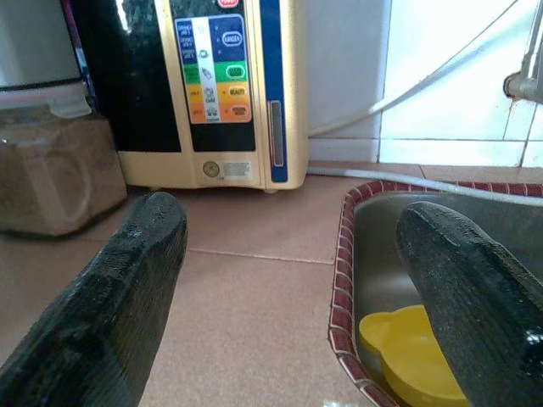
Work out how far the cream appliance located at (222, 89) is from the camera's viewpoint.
35 cm

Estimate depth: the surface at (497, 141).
47 cm

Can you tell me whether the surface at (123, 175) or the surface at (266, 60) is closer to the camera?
The surface at (266, 60)

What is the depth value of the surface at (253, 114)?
35 cm

